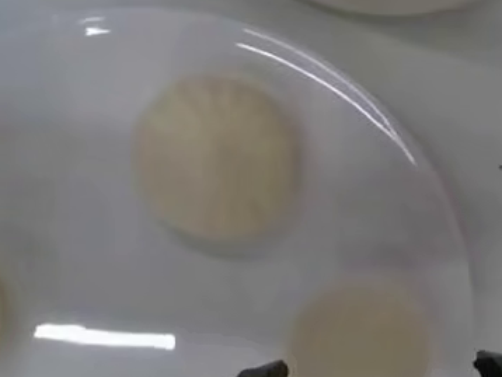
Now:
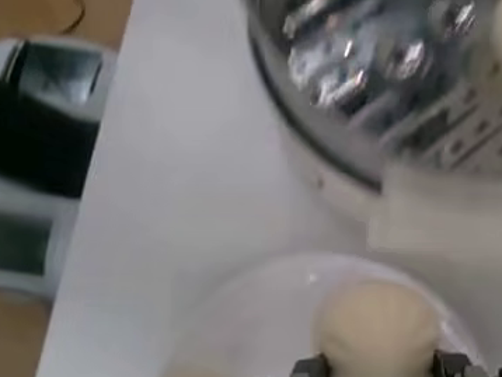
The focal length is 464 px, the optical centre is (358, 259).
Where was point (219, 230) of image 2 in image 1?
out of view
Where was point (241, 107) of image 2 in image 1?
out of view
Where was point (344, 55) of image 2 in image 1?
out of view
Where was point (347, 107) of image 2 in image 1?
out of view
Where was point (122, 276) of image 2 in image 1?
out of view
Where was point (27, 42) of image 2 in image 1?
out of view
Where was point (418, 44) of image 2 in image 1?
out of view
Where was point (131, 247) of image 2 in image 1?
out of view
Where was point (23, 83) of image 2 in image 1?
out of view
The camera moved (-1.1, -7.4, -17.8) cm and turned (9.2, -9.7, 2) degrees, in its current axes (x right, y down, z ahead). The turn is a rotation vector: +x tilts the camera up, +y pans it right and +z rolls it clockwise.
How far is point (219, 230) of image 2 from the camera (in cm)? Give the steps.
Same point in image 1: out of view, so can't triangulate
Depth ≈ 45.4 cm
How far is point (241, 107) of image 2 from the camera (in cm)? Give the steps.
Same point in image 1: out of view, so can't triangulate
Depth ≈ 47.7 cm
